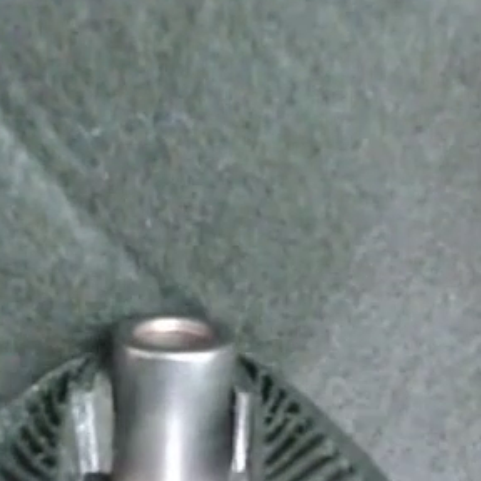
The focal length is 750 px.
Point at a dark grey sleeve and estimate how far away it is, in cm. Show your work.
Position in the image: (172, 441)
Endpoints: (114, 444), (232, 444)
Apparent size = 232 - 114 = 118 px
Physical size: about 2.0 cm
Distance from the camera = focal length * physical size / apparent size = 750 * 2.0 / 118 = 12.7 cm
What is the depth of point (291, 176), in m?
0.142
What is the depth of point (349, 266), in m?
0.150
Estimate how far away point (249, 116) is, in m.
0.137
